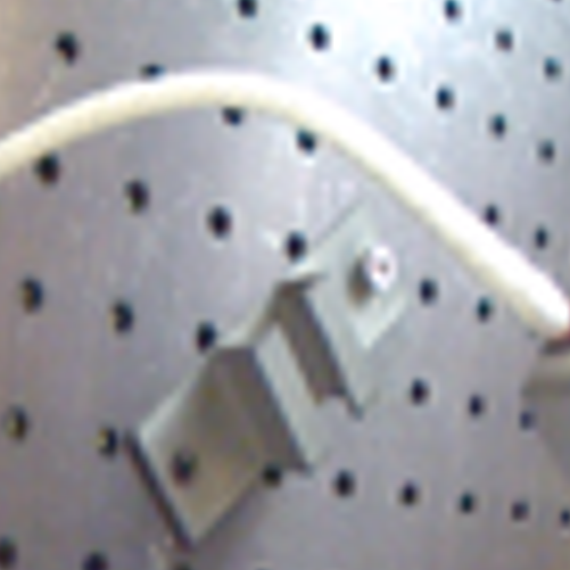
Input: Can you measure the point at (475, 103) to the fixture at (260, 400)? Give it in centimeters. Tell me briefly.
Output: Around 11.7 centimetres, point to point.
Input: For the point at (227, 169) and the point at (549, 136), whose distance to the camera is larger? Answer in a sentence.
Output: The point at (549, 136) is the farther one.
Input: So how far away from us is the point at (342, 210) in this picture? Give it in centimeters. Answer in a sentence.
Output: It's about 25.8 centimetres away.
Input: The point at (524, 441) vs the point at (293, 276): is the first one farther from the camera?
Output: Yes.
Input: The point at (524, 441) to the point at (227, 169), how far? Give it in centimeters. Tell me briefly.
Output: ~12.8 centimetres
